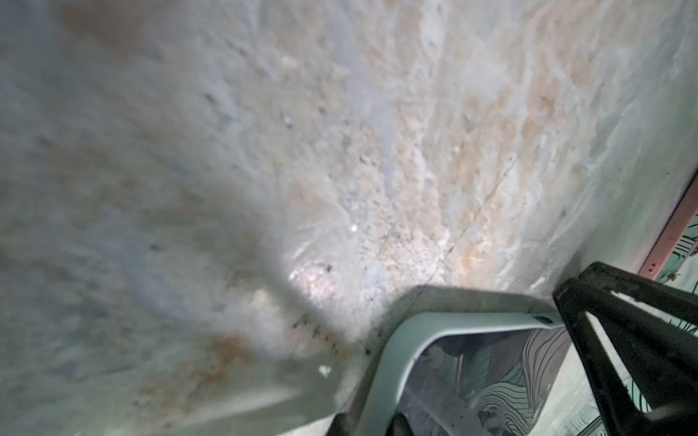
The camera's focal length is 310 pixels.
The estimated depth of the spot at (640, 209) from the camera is 17.5 cm.
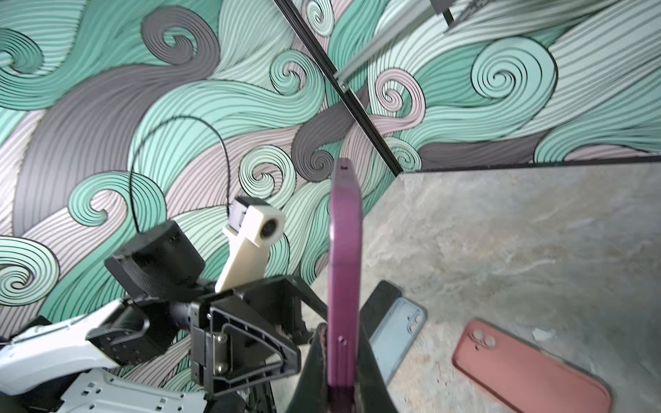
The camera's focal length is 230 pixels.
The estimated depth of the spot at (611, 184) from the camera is 37.3 cm.
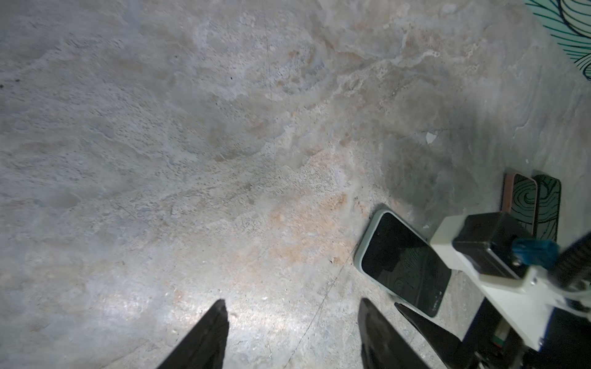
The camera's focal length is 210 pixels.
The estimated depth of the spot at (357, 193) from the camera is 23.8 cm.
